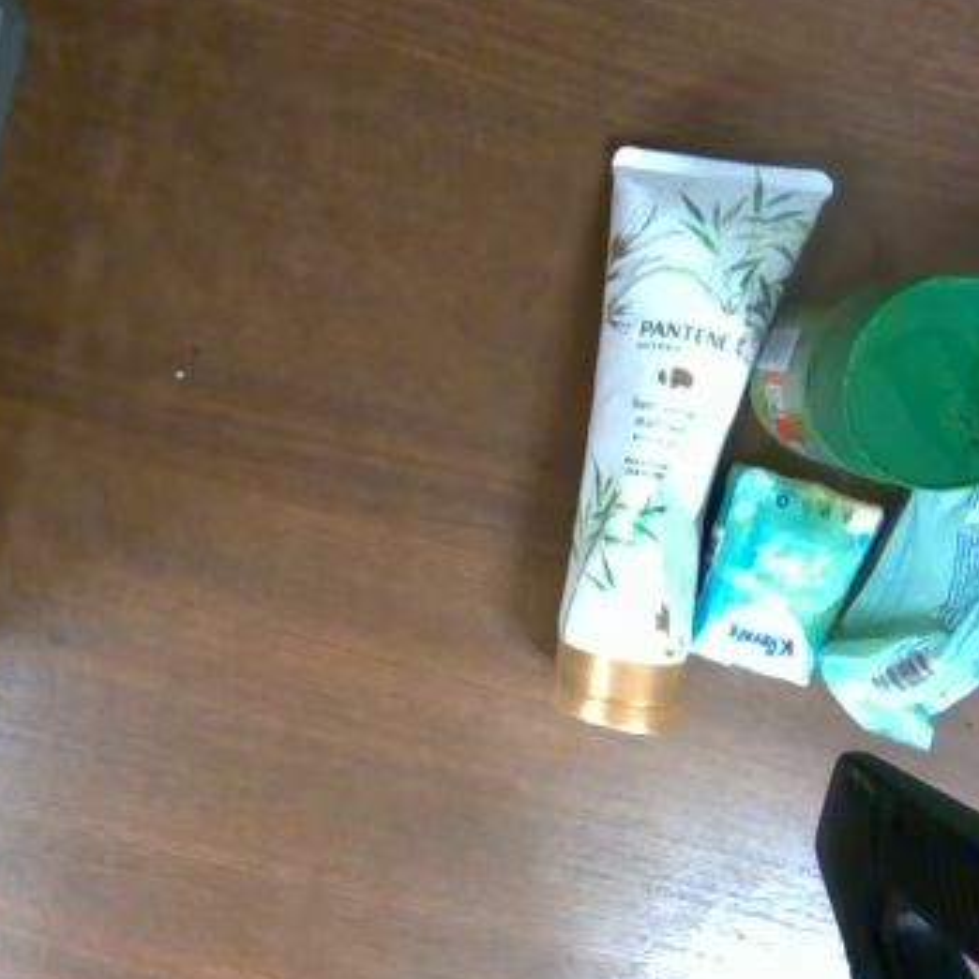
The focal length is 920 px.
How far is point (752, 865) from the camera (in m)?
0.390
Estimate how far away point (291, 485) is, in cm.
37.3
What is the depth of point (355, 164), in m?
0.353
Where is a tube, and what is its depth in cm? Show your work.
Pixel: (715, 218)
Opposite edges: (652, 728), (724, 162)
Apparent span = √((724 − 652)² + (728 − 162)²) = 571 px
True span ≈ 20.9 cm
Depth = focal length × true span ÷ apparent span = 920 × 20.9 ÷ 571 = 33.7 cm
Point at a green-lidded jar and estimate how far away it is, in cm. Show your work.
Pixel: (910, 375)
Opposite edges: (907, 285), (907, 485)
Apparent span = 485 − 285 = 200 px
True span ≈ 6.0 cm
Depth = focal length × true span ÷ apparent span = 920 × 6.0 ÷ 200 = 27.6 cm
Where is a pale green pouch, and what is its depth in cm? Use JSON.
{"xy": [977, 552], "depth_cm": 32.9}
